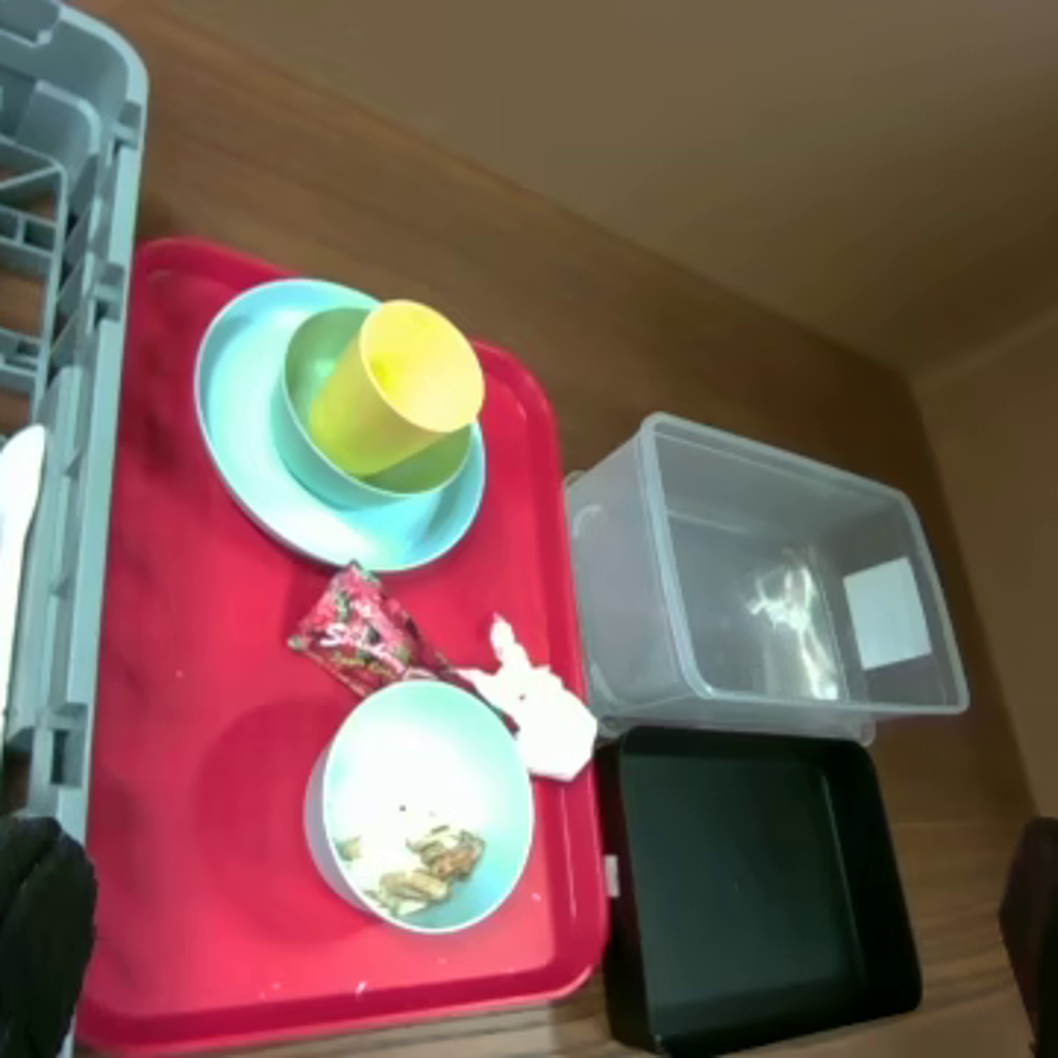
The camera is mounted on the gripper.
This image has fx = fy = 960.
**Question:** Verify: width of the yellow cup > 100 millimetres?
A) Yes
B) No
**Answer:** B)

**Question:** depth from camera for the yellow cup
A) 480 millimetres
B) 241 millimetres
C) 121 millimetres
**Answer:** A)

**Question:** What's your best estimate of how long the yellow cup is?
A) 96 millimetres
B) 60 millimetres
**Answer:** A)

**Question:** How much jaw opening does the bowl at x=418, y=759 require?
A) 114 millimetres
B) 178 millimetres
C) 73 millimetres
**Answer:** A)

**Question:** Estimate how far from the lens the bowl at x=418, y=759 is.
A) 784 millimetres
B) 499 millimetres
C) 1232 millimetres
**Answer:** B)

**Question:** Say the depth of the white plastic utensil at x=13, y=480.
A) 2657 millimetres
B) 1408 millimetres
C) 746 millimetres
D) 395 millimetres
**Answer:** D)

